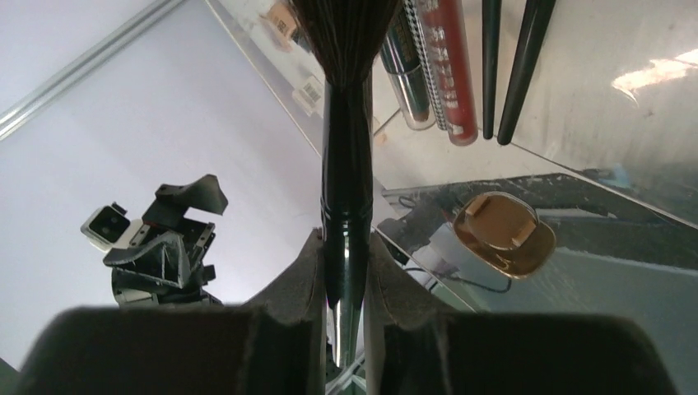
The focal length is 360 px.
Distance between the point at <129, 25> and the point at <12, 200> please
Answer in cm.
~49.1 cm.
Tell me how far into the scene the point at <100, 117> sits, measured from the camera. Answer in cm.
~85.5 cm.
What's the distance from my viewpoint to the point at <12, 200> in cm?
~81.4 cm.
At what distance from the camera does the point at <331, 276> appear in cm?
~10.5 cm.
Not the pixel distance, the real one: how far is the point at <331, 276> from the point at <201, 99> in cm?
~93.0 cm.
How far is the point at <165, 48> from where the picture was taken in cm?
~88.8 cm.
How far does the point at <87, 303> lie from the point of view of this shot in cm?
~85.0 cm.
